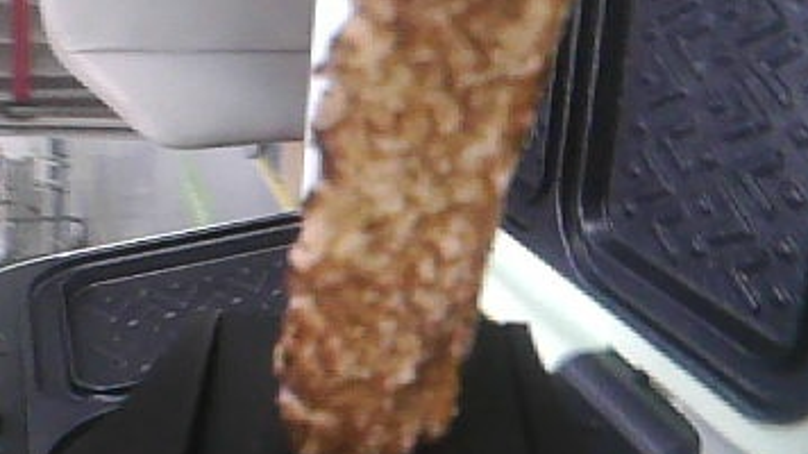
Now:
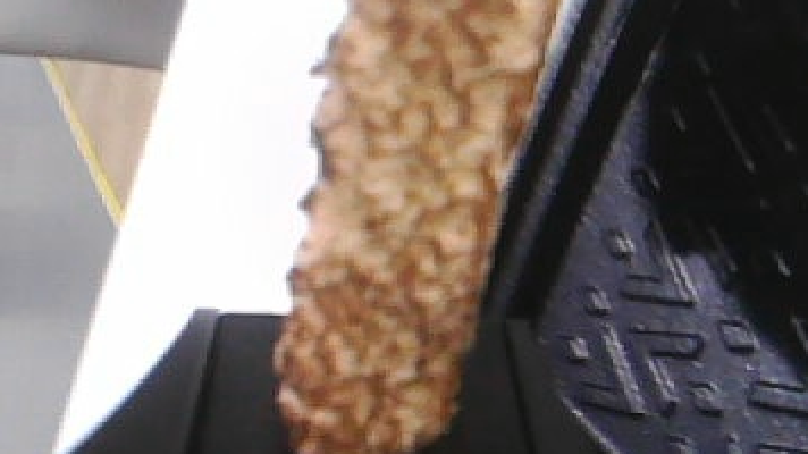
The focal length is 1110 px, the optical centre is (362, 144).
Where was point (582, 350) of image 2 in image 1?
hidden
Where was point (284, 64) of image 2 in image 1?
hidden
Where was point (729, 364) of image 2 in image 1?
hidden
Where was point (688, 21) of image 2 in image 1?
out of view
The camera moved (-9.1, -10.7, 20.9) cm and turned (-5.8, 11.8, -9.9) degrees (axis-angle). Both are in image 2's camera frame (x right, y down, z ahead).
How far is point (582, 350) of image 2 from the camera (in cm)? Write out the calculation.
Match in image 1: hidden, so can't triangulate
Estimated depth ≈ 22.7 cm
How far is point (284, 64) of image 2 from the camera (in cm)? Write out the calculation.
Match in image 1: hidden, so can't triangulate
Estimated depth ≈ 47.7 cm
